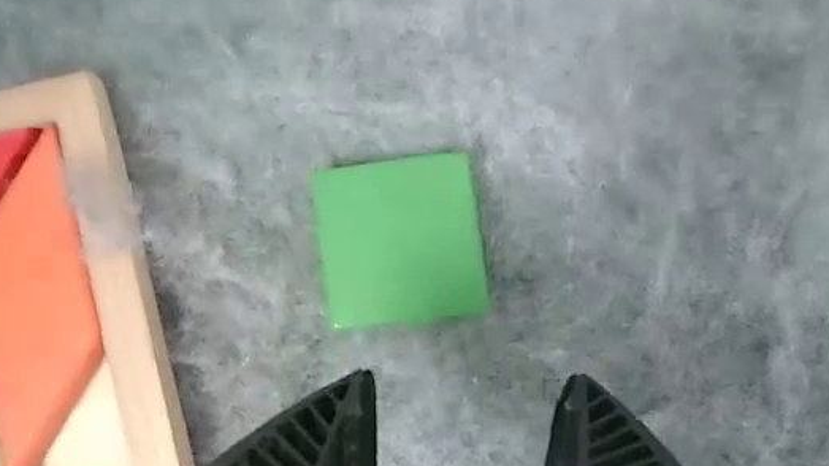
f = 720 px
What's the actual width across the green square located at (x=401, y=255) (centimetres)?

Looks like 3.5 centimetres.

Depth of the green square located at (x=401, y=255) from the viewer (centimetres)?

15.8 centimetres or so.

